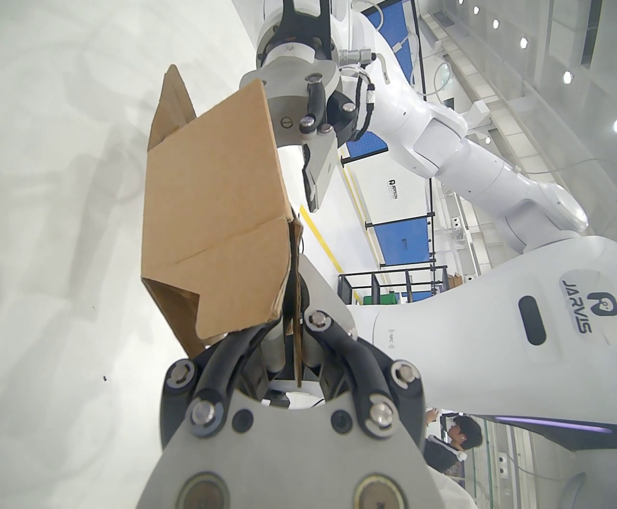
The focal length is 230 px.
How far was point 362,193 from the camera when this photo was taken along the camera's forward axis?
3.662 meters

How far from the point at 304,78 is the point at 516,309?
1.336ft

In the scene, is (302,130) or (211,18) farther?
(211,18)

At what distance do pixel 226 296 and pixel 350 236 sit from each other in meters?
3.312

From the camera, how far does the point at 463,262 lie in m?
4.444

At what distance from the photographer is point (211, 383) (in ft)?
0.214

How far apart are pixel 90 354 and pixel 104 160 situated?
0.585 feet

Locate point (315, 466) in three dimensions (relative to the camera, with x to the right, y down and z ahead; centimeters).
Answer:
(0.5, 4.6, 4.9)

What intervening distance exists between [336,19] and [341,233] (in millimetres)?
2821

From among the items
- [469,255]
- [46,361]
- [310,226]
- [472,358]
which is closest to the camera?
[46,361]

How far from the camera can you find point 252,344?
82 millimetres

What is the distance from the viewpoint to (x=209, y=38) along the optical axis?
14.08 inches

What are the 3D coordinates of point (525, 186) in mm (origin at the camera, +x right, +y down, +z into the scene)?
(416, -131, 390)

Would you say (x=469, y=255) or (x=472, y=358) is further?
(x=469, y=255)

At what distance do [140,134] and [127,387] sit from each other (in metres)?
0.262

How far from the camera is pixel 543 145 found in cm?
362.6

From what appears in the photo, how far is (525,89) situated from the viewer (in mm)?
3685

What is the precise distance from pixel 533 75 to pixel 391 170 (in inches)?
126.72

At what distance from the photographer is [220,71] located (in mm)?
378

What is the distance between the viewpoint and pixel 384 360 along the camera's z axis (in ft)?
0.253

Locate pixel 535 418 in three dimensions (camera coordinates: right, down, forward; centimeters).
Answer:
(32.1, 21.3, 27.3)

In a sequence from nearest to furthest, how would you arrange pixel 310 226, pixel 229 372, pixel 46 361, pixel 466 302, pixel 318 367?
1. pixel 229 372
2. pixel 318 367
3. pixel 46 361
4. pixel 466 302
5. pixel 310 226

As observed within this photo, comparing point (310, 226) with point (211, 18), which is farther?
point (310, 226)
